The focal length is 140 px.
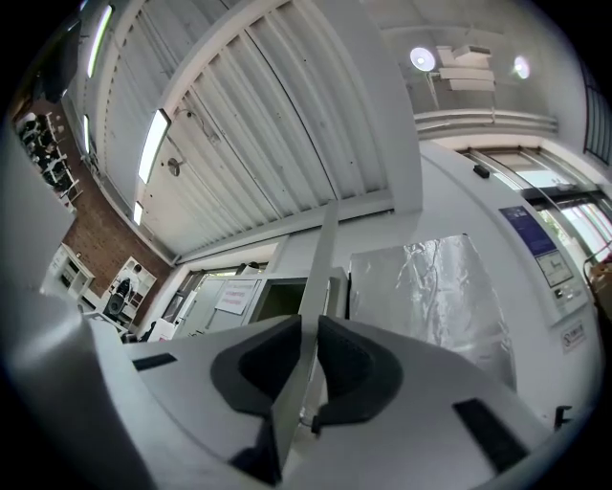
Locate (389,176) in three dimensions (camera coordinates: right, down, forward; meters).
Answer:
(0.583, -0.508, 0.916)

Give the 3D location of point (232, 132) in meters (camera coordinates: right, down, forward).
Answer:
(-0.722, -1.070, 1.057)

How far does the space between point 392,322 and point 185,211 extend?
119.42 inches

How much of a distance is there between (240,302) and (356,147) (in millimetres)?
1297

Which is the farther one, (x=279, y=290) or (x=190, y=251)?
(x=190, y=251)

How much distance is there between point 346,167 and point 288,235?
35.99 inches

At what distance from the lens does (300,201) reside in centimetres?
151.4

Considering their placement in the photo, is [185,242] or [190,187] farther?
[185,242]

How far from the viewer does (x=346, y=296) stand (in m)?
0.408

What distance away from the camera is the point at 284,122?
0.959 meters

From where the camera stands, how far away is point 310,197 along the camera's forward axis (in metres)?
1.444

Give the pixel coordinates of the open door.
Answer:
(323,258)

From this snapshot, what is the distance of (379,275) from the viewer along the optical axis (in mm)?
422

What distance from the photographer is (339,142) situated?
3.282 ft

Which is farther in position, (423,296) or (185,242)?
(185,242)

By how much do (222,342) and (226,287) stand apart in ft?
2.271

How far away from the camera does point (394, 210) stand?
1083 mm

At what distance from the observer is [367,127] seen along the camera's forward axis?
869 millimetres
